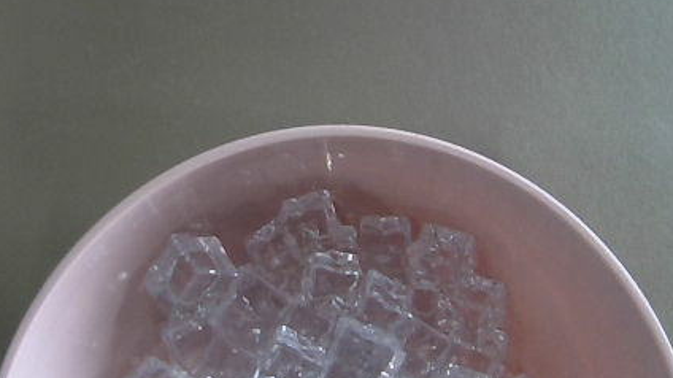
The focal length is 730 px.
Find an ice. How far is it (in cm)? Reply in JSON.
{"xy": [192, 275], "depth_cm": 26.7}
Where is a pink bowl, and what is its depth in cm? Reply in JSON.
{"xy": [588, 335], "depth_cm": 23.7}
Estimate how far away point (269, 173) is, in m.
0.243
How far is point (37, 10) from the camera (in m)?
0.319
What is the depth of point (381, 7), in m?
0.321
